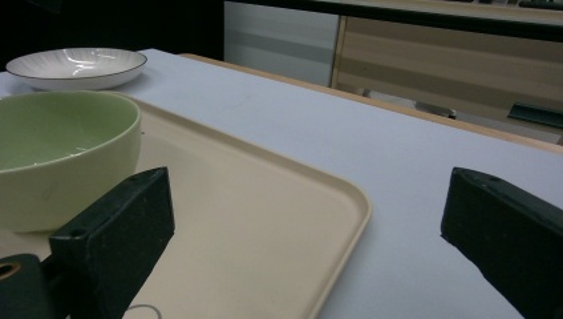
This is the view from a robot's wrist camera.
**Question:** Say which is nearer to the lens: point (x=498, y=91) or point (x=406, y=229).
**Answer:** point (x=406, y=229)

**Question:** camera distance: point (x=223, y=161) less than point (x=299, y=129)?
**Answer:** yes

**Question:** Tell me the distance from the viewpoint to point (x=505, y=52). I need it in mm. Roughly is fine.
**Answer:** 1086

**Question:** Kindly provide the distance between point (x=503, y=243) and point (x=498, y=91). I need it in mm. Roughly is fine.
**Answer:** 1389

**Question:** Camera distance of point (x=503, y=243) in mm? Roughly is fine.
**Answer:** 66

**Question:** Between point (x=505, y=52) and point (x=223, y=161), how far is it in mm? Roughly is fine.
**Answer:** 1281

